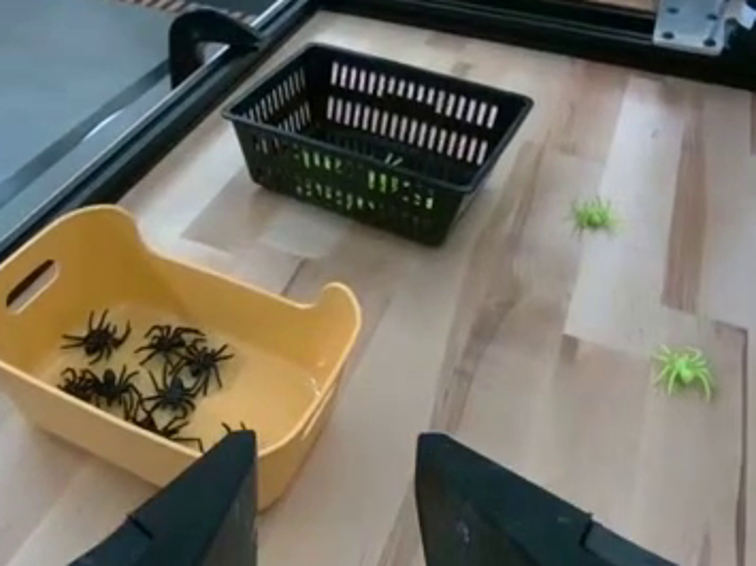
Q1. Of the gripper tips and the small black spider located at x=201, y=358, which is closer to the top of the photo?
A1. The small black spider located at x=201, y=358.

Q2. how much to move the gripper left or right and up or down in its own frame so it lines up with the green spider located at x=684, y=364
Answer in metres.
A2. Right: 0.189m, down: 0.070m.

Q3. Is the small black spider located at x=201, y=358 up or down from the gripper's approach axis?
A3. Down.

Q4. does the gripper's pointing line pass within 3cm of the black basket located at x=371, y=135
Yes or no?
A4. No.

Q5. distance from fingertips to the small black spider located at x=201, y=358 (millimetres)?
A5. 228mm.

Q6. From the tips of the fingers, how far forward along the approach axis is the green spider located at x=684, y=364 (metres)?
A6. 0.216m.

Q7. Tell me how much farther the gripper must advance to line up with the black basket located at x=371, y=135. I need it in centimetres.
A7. 39.1cm.

